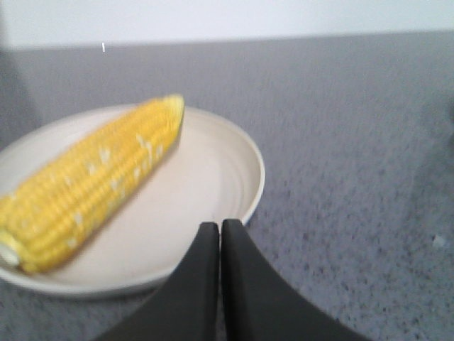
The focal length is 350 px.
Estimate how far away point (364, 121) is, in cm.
35.5
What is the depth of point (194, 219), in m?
0.227
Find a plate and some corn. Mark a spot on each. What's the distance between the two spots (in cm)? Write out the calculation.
Plate: pixel (211, 180), depth ≈ 25.9 cm
Corn: pixel (64, 202), depth ≈ 19.7 cm
Offset across the image ≈ 8.1 cm
Depth offset = 25.9 - 19.7 = 6.2 cm
Total distance = √(offset across the image² + depth offset²) = √(8.1² + 6.2²) = 10.2 cm
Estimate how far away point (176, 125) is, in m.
0.291
